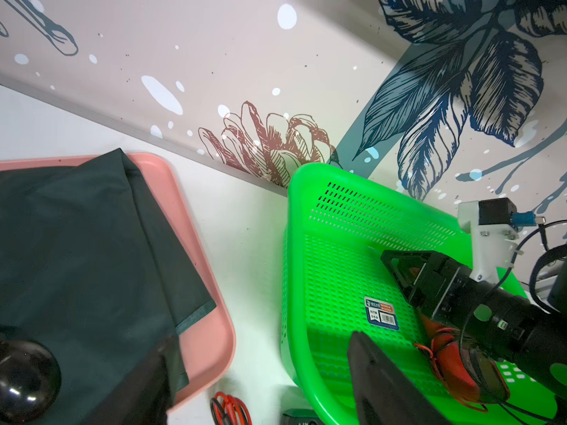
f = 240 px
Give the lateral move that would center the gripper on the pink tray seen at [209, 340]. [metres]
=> left by 0.056
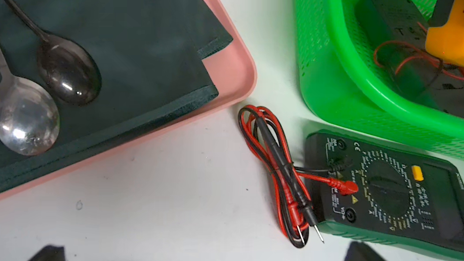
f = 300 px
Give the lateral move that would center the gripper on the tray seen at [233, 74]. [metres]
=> right by 0.026
